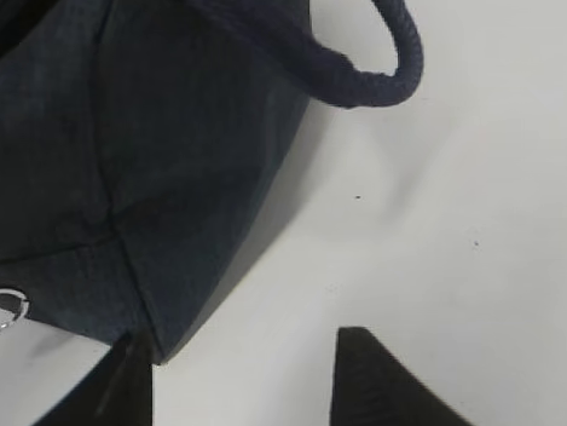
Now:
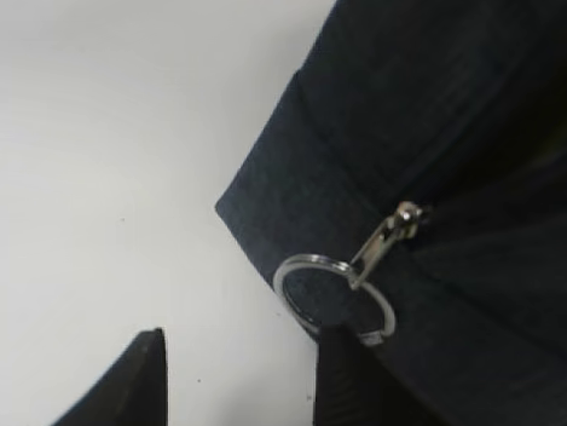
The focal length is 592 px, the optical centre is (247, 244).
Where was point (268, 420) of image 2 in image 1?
[18, 344]
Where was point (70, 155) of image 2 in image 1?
out of view
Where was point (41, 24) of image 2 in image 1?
out of view
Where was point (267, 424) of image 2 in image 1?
[17, 346]
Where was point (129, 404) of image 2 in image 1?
on the gripper
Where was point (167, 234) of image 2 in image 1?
out of view
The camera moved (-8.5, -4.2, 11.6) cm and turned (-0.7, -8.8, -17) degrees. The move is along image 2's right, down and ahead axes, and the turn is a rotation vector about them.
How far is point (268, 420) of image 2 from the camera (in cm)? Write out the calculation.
Same point in image 1: (18, 344)
Lens distortion: small
With the camera's turn undone = (18, 344) rotated by (0.7, 8.8, 17) degrees = (100, 277)
Disparity in x = 100 - 268 = -168 px
Pixels from centre = 100 - 247 = -147 px
Depth = (focal length * move right - pixels from centre * move ahead) / disparity = (592 * (-8.5) - (-147) * 11.6) / (-168) = (-5032 - (-1705.2)) / (-168) = -3326.8 / (-168) = 19.8 cm
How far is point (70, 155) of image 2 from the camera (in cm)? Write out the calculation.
Same point in image 1: out of view, so can't triangulate
Estimated depth ≈ 27.2 cm
